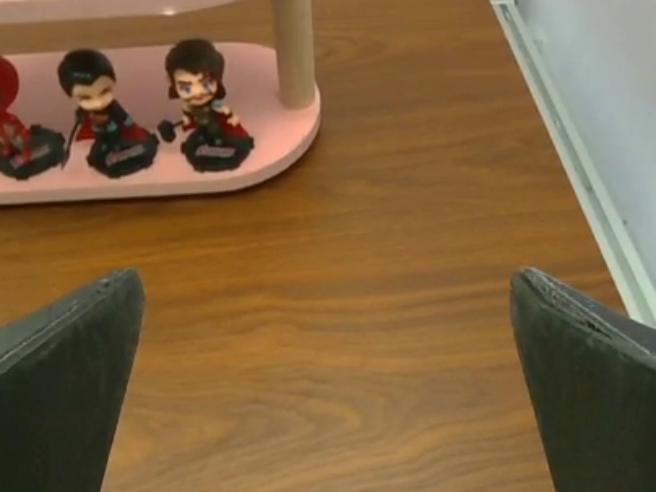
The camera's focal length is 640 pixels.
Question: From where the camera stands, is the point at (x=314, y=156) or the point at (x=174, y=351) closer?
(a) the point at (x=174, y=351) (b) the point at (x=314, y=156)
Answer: a

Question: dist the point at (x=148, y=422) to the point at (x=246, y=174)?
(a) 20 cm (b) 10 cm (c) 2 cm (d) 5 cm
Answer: a

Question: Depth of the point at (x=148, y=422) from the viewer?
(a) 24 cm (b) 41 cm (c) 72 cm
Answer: b

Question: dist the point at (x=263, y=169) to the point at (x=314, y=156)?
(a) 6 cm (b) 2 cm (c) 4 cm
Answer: a

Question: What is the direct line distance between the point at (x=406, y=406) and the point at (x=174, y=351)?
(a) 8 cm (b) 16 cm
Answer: b

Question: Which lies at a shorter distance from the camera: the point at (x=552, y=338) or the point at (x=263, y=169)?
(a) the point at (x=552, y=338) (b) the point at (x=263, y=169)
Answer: a

